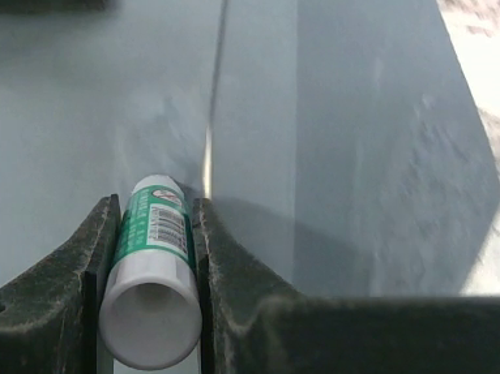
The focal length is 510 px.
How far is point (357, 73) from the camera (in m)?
0.155
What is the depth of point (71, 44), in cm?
17.1
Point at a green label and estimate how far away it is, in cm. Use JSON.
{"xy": [157, 222], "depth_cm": 12.1}
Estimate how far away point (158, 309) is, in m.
0.097
